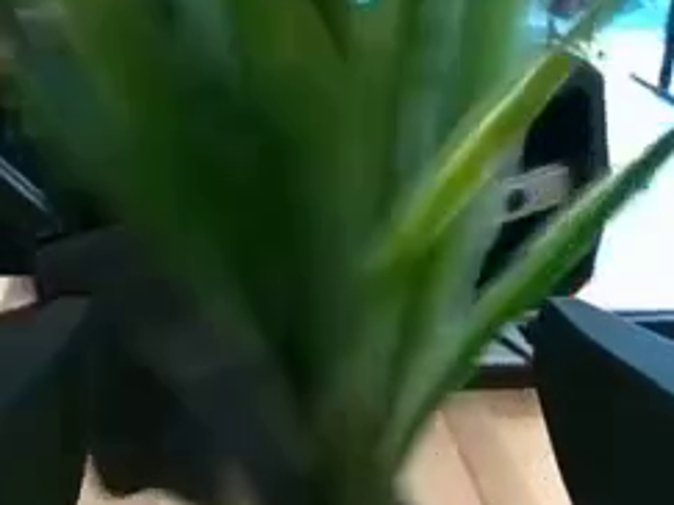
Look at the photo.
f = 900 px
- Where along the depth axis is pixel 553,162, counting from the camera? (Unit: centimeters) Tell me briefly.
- In this image, the depth of pixel 553,162 is roughly 21.6 centimeters.
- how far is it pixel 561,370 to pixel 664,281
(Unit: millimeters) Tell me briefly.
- Pixel 561,370 and pixel 664,281 are 740 millimeters apart.
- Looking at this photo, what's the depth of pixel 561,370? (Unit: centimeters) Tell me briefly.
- Pixel 561,370 lies at roughly 10.4 centimeters from the camera.
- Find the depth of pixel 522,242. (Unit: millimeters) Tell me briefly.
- The distance from the camera to pixel 522,242 is 226 millimeters.
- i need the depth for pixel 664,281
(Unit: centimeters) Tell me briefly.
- The range from the camera to pixel 664,281 is 79.9 centimeters.
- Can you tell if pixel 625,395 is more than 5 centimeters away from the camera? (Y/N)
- Y
